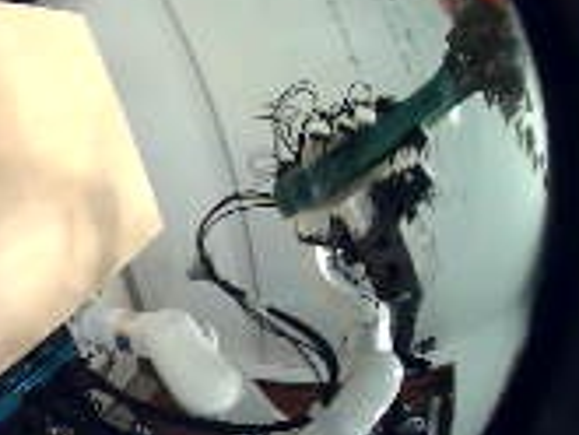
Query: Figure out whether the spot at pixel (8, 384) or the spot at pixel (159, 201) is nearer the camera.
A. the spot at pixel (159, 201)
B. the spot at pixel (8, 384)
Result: B
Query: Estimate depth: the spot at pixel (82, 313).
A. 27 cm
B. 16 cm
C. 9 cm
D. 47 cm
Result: D
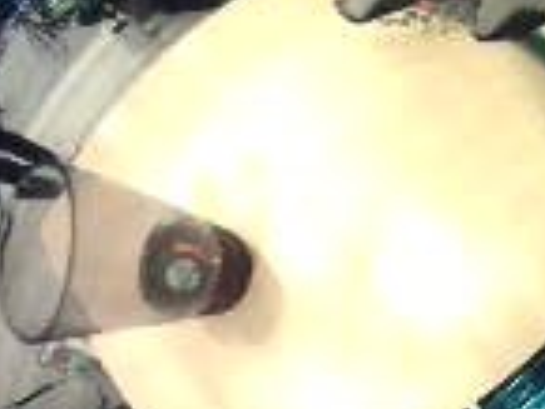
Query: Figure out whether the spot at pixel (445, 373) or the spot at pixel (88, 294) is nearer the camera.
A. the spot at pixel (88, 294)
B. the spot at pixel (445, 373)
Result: A
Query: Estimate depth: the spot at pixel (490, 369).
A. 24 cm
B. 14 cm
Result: A
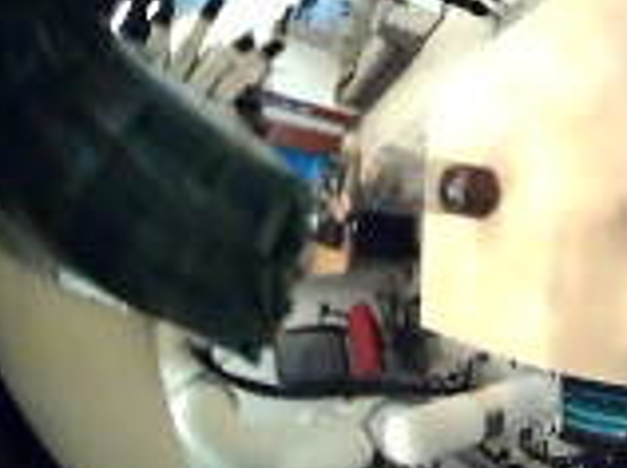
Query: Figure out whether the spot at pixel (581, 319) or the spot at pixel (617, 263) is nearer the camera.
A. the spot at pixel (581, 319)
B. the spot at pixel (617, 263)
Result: B
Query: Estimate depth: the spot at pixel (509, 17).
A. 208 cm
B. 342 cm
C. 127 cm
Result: C
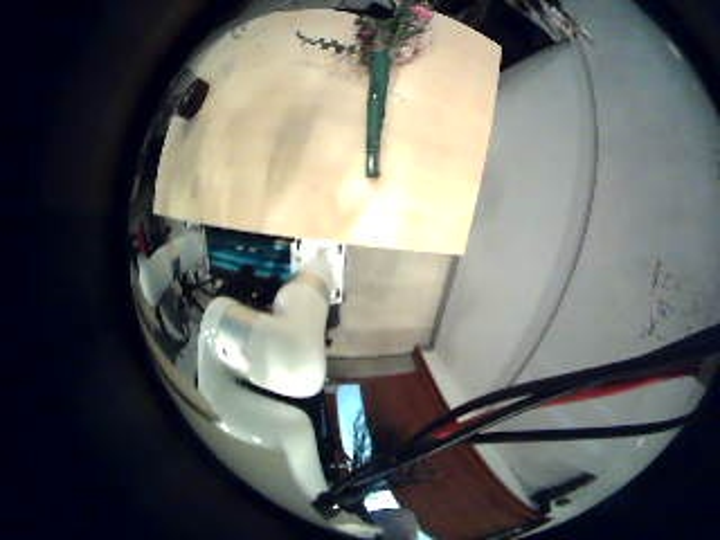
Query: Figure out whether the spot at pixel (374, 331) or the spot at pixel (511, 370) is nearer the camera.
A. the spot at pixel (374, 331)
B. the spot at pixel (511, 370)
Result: B
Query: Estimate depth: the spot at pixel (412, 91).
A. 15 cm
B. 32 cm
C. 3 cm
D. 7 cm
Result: B
